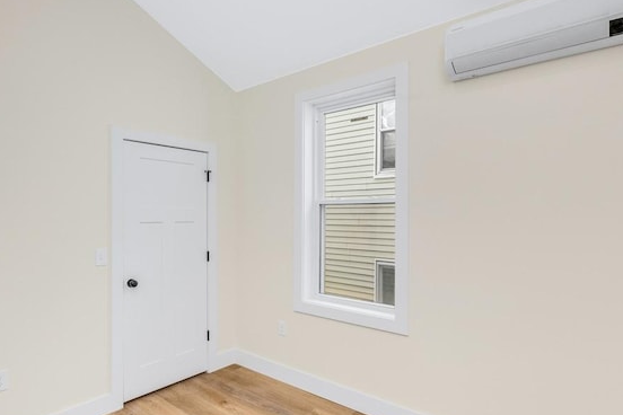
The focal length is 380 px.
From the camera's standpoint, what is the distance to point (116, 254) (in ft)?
9.23

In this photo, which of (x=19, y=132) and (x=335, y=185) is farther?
(x=335, y=185)

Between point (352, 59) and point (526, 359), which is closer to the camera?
point (526, 359)

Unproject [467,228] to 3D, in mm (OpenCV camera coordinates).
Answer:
(934, 123, 2288)

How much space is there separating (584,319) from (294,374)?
2.12 m

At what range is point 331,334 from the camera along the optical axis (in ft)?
9.72

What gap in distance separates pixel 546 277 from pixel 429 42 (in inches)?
61.8

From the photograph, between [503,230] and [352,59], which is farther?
[352,59]

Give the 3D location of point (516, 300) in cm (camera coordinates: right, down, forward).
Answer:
(113, 51, 213)

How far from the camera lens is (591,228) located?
6.28 ft

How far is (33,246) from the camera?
243 centimetres

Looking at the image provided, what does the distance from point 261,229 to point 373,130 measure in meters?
1.34

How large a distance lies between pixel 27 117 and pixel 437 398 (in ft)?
10.2

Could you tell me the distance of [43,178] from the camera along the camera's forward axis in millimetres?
2469

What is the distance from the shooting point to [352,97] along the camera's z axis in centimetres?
298

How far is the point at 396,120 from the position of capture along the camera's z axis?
8.46 ft

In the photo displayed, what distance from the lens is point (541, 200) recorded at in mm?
2050

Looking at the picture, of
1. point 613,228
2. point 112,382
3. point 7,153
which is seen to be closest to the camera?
point 613,228

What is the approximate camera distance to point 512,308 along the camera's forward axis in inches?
84.1

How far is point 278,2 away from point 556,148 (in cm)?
202

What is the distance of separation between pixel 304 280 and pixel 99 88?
2.11 m

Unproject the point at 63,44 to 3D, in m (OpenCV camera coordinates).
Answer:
(-1.67, -1.10, 2.56)

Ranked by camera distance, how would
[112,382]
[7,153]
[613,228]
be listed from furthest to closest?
[112,382] > [7,153] > [613,228]
